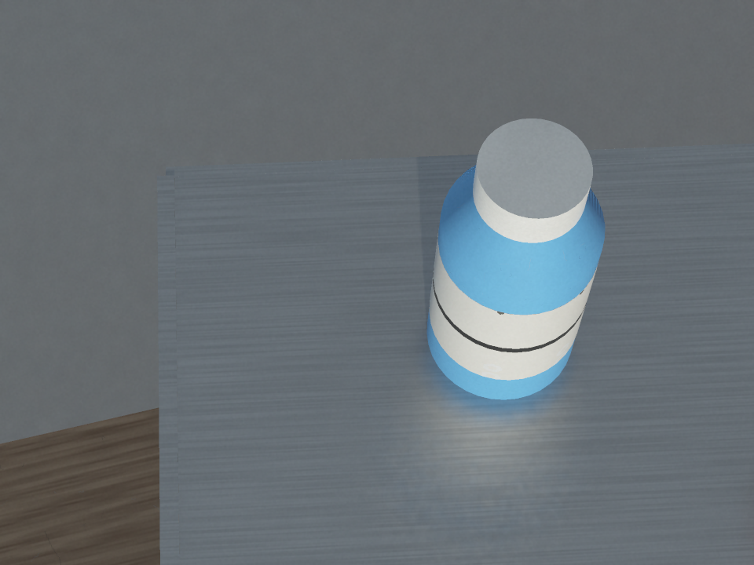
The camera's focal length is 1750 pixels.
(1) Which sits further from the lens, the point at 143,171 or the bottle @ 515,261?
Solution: point at 143,171
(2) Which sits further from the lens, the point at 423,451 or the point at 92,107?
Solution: point at 92,107
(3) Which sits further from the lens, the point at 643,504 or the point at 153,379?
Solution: point at 153,379
